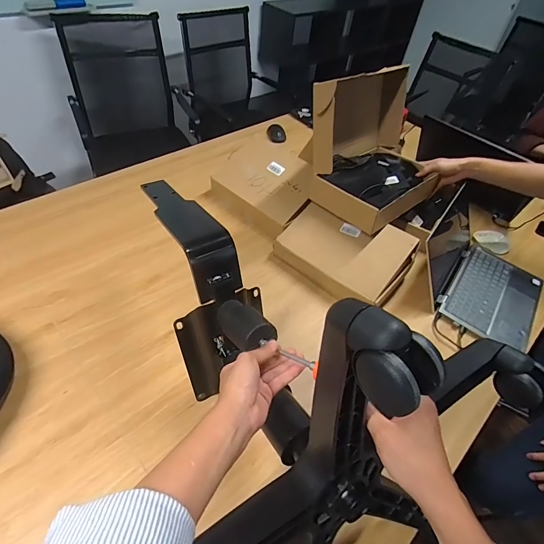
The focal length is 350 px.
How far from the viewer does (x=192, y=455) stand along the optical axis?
319 millimetres

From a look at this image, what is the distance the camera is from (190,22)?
84.39 inches

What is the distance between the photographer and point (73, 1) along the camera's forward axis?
1.640 metres

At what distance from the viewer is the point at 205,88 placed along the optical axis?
2.375 metres

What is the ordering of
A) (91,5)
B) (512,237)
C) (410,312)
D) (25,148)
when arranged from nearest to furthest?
(410,312) < (512,237) < (91,5) < (25,148)

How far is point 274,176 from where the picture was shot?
103.2 cm

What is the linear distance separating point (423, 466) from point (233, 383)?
20.4 centimetres

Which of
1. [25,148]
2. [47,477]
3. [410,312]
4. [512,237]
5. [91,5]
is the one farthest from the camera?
[25,148]

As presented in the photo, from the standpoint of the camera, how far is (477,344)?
1.534ft

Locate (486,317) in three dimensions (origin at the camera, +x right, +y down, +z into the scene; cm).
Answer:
(53.4, 11.2, 86.9)

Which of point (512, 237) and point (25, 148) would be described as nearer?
point (512, 237)

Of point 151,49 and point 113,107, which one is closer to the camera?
point 151,49

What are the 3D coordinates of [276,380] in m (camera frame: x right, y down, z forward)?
(0.006, 0.139, 0.447)

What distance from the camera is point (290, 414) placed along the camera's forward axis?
1.649ft

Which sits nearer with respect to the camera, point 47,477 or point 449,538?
point 449,538

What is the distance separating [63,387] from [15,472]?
0.482 feet

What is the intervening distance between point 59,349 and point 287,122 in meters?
1.198

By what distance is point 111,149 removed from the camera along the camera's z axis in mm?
2191

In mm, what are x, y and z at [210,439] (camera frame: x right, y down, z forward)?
(-59, 161, 336)

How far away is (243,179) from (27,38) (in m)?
1.479

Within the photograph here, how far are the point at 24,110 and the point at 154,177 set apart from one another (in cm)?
132.3

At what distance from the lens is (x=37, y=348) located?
28.16 inches

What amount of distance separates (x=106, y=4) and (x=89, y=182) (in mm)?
1247
